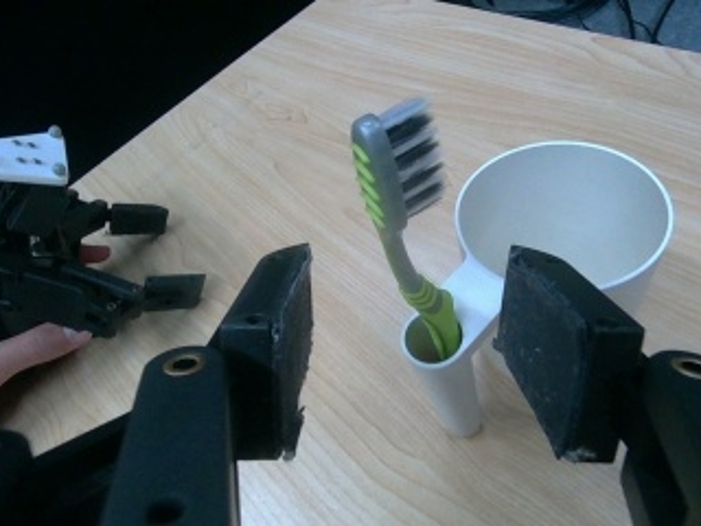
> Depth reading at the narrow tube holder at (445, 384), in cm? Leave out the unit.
16.7
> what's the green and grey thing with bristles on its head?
It's a toothbrush.
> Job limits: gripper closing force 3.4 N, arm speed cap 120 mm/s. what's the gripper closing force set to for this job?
The gripper closing force is set to 3.4 N.
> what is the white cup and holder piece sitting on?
It's sitting on a light wood-grain table.
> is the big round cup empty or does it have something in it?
The big round cup looks empty.
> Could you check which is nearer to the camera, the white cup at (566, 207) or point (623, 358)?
point (623, 358)
